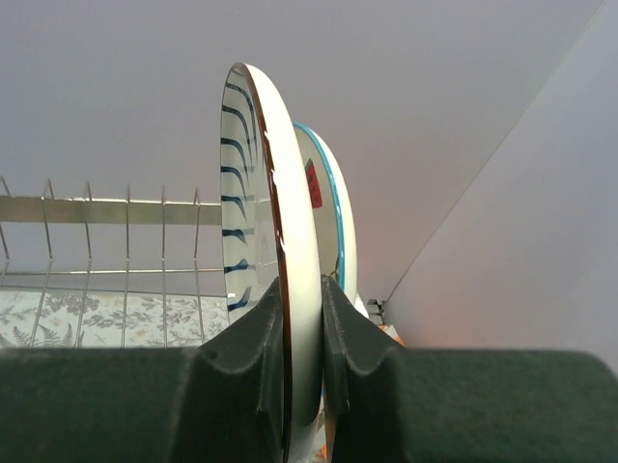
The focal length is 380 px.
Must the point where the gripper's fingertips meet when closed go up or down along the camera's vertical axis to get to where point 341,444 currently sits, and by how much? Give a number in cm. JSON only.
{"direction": "down", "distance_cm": 1.8}

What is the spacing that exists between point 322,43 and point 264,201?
0.946 feet

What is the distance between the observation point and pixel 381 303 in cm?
85.4

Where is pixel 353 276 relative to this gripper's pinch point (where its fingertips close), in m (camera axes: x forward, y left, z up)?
(0.029, -0.022, 0.000)

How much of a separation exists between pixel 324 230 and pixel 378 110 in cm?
37.0

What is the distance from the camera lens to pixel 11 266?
61.8cm

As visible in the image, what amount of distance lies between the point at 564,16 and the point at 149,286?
0.74 meters

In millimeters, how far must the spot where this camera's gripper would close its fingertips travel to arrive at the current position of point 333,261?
38

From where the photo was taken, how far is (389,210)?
0.66 meters

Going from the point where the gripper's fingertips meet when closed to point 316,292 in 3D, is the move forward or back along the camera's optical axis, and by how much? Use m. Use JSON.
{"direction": "back", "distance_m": 0.041}

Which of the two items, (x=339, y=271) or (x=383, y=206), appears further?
(x=383, y=206)

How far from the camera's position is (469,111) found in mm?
530

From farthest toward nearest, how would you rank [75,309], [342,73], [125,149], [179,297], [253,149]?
[179,297], [75,309], [125,149], [342,73], [253,149]

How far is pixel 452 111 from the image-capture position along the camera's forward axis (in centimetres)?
52.8

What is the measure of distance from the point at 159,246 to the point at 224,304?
0.546ft

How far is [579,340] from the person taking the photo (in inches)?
16.87

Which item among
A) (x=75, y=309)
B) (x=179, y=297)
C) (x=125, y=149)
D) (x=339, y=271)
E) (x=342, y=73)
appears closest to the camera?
(x=339, y=271)

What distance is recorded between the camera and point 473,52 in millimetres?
472

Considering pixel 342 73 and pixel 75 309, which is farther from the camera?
pixel 75 309

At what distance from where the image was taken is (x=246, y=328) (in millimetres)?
91

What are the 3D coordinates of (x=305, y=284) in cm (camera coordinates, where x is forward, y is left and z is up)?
(10.6, 0.1, -1.3)

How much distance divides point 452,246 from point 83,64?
59.5cm

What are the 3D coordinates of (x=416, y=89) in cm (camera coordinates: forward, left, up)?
(49.9, -14.2, 19.4)

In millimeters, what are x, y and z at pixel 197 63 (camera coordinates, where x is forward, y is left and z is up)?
(443, 132, 203)

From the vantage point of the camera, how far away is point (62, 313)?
61.8cm

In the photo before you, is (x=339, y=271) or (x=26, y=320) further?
(x=26, y=320)

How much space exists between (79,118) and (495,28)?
1.711ft
